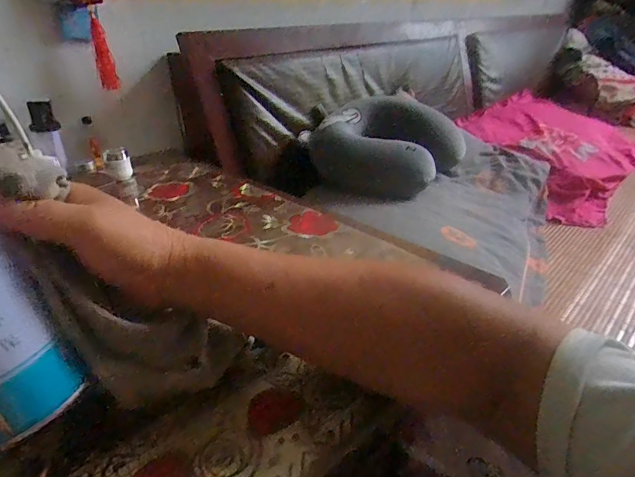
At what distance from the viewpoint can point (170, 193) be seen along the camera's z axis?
61.0cm

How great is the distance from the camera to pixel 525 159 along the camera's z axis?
0.951 metres

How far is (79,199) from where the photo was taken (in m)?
0.238

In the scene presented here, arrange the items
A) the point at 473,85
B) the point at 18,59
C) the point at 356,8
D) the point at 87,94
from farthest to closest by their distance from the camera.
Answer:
1. the point at 473,85
2. the point at 356,8
3. the point at 87,94
4. the point at 18,59

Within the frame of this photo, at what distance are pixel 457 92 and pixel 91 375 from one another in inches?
50.06

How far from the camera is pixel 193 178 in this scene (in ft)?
2.179

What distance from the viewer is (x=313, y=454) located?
0.760 feet

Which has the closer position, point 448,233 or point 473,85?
point 448,233

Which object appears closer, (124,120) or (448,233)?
(448,233)

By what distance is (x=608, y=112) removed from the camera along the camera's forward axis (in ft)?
4.742

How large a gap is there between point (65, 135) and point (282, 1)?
533mm

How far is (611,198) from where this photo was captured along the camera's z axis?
0.965 metres

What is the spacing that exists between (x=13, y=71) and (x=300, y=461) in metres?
0.687

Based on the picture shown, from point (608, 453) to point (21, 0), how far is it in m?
0.838

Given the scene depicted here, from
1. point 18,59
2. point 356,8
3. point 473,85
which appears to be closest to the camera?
point 18,59

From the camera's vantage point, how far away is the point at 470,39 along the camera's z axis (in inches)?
51.43

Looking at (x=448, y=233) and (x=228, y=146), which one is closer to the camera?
(x=448, y=233)

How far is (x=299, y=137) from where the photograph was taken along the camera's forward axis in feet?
2.650

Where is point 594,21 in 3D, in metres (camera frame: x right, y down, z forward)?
(1.186, -0.928, 1.734)

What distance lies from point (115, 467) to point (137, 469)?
0.042 feet

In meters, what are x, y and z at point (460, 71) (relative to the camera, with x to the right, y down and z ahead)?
(0.441, -0.515, 1.254)

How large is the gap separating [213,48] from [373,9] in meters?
0.572

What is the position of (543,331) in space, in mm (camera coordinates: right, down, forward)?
(135, 55, 242)
